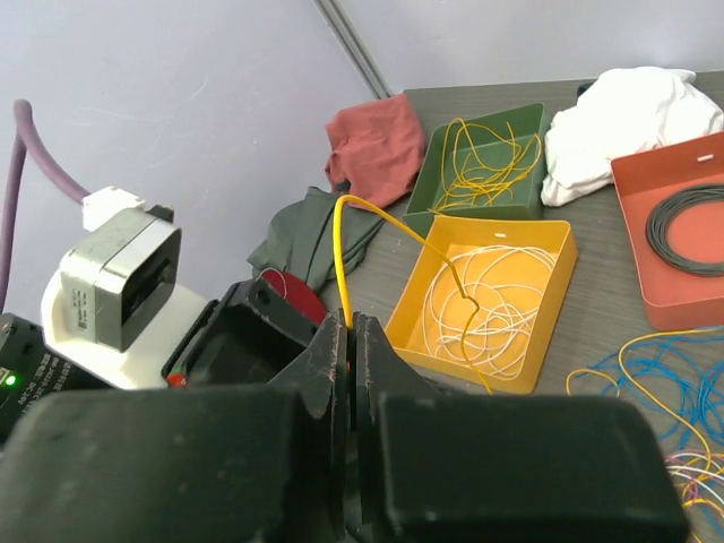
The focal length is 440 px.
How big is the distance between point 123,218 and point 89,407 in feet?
0.520

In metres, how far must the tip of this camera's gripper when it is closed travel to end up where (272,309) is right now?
0.072

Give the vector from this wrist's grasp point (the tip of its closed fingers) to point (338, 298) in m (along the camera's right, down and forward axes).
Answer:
(-0.037, 0.026, 0.573)

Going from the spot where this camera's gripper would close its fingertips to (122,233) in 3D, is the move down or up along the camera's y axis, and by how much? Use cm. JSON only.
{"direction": "up", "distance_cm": 3.2}

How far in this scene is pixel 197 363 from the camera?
181 millimetres

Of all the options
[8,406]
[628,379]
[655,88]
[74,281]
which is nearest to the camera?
[74,281]

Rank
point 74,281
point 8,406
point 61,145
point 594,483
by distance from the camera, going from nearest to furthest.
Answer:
1. point 594,483
2. point 74,281
3. point 8,406
4. point 61,145

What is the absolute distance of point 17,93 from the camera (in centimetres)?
60.1

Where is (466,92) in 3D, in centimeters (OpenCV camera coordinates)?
(19.9, -34.6, 85.2)

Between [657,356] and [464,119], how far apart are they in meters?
0.531

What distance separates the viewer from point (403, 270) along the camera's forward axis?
684 millimetres

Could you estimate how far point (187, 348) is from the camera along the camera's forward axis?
193mm

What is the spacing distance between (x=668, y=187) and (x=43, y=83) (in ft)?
2.746

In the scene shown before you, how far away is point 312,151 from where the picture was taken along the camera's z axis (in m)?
0.936

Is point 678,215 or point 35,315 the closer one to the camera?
point 678,215

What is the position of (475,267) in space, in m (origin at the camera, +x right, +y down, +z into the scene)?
(0.154, -0.005, 0.610)

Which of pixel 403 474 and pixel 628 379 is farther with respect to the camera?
pixel 628 379

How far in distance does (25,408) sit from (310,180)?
0.805m

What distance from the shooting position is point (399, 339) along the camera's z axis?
0.587 m

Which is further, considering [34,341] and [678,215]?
[678,215]

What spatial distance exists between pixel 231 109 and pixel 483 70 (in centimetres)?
46.6

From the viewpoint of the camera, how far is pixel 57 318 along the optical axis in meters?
0.176

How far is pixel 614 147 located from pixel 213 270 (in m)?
0.693

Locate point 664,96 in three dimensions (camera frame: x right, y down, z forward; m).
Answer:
(0.366, -0.212, 0.532)

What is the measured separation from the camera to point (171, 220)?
0.613 feet

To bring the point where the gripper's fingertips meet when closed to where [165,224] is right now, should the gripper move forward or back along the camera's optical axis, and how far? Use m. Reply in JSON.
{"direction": "forward", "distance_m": 0.028}

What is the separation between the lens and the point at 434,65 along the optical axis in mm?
867
